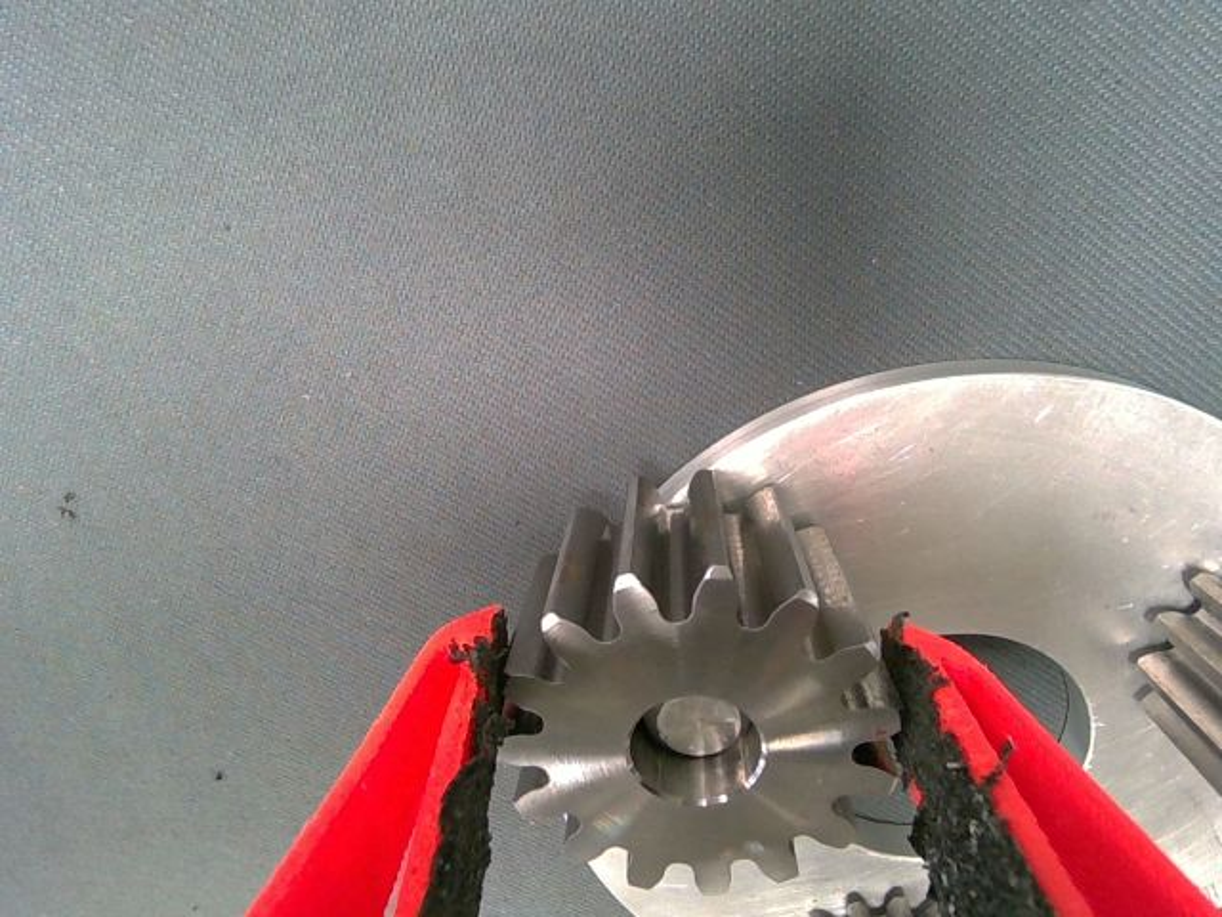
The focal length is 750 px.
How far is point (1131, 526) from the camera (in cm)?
11.1
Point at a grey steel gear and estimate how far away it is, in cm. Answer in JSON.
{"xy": [694, 660], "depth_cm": 8.1}
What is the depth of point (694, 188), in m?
0.101
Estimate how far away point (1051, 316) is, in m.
0.107
